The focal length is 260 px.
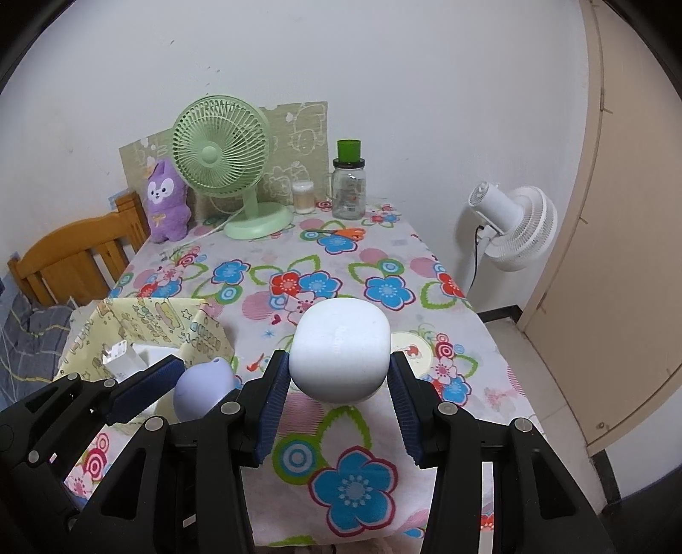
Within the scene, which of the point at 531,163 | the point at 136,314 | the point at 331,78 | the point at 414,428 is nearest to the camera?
the point at 414,428

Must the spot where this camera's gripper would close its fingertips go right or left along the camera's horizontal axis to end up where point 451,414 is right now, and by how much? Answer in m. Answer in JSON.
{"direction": "right", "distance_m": 0.035}

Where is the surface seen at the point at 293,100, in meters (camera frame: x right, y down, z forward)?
(-0.112, -0.476, 0.518)

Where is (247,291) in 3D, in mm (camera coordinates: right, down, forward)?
(-152, -1, 422)

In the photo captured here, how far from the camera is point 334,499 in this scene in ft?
0.631

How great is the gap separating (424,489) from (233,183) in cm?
55.3

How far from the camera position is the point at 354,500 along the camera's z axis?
0.190 metres

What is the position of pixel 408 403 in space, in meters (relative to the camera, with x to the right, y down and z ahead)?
(0.024, 0.038, 0.082)

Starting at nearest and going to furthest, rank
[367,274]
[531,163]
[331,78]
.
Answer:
[367,274]
[331,78]
[531,163]

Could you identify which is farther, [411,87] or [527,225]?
[527,225]

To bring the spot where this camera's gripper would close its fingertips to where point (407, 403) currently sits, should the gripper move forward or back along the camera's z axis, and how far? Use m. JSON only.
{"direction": "back", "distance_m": 0.046}

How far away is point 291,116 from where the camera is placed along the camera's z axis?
546 mm

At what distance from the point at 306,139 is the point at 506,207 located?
576 mm

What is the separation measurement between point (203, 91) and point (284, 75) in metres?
0.206

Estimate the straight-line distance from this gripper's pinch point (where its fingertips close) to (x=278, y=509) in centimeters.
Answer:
18.8

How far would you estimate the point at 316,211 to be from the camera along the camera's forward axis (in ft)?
2.136

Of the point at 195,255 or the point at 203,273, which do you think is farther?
the point at 195,255

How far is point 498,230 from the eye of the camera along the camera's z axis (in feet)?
2.166

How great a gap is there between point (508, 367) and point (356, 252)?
0.336 m

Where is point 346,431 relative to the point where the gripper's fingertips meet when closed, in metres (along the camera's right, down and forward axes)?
(0.007, 0.110, 0.119)

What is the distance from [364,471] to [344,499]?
36mm

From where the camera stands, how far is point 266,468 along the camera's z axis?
215 millimetres

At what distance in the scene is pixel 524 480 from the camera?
0.041 meters

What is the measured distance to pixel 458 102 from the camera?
21.64 inches

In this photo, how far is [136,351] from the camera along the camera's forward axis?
308 millimetres

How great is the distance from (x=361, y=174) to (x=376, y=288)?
287 millimetres

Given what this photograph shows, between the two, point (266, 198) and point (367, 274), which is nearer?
point (367, 274)
